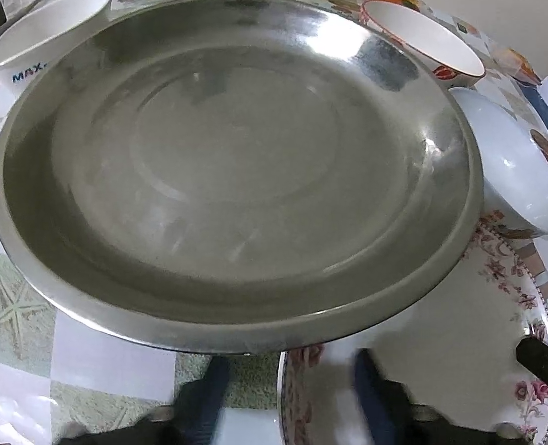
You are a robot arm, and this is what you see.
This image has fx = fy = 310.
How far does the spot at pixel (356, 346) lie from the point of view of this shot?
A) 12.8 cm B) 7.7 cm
A) 12.8 cm
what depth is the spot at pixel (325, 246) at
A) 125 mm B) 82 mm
A) 125 mm
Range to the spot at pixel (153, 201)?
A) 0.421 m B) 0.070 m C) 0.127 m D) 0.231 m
C) 0.127 m
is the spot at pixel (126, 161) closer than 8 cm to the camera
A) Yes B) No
B) No
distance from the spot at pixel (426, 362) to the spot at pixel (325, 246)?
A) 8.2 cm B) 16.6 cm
A) 8.2 cm
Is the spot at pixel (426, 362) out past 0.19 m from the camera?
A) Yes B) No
B) No
